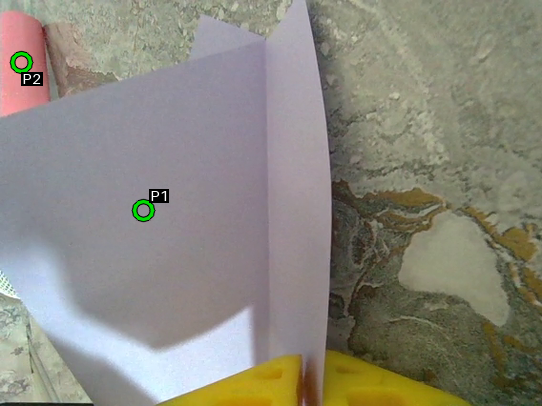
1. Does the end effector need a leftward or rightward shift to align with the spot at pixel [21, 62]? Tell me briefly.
Easy: left.
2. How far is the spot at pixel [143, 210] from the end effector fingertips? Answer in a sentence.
It's 6.5cm.
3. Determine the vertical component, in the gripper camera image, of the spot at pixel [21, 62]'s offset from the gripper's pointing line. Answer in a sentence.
Offset is 6.8cm up.
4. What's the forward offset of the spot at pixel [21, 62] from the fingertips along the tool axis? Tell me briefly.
18.3cm from the fingertips.
